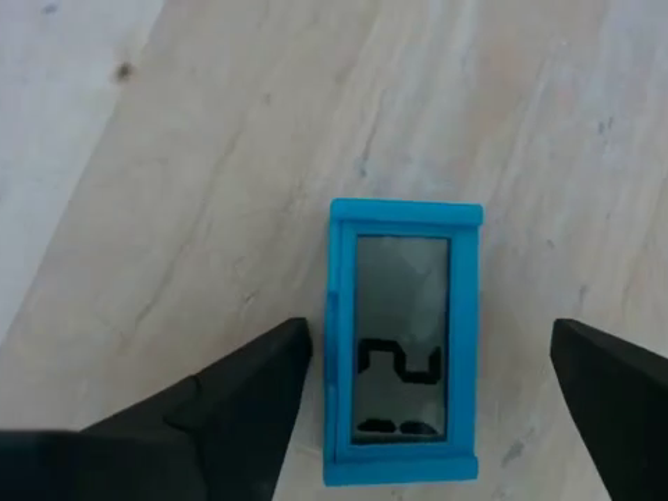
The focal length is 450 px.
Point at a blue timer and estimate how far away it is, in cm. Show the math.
Location: (402, 248)
Edge pixels: (326, 341), (476, 345)
Apparent size = √((476 - 326)² + (345 - 341)²) = 150 px
Actual size ≈ 3.1 cm
Depth = focal length · actual size / apparent size = 450 · 3.1 / 150 = 9.3 cm
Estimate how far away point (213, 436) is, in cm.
6.3
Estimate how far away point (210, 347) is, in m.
0.096
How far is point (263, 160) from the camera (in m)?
0.095
